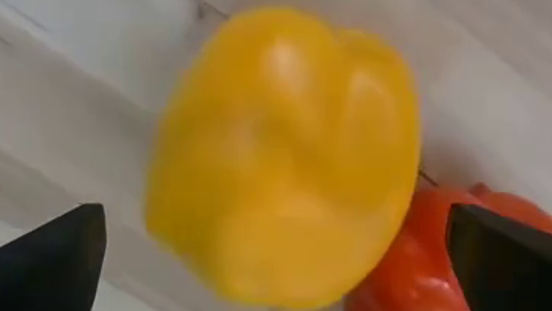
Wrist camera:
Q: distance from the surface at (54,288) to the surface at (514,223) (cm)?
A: Approximately 8.5 cm
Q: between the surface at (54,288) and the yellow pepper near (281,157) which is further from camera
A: The yellow pepper near (281,157)
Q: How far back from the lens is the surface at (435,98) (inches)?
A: Approximately 7.4 in
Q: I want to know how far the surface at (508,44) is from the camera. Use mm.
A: Approximately 183 mm
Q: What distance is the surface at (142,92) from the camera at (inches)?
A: Approximately 7.1 in
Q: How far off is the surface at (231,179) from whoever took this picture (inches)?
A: Approximately 4.9 in
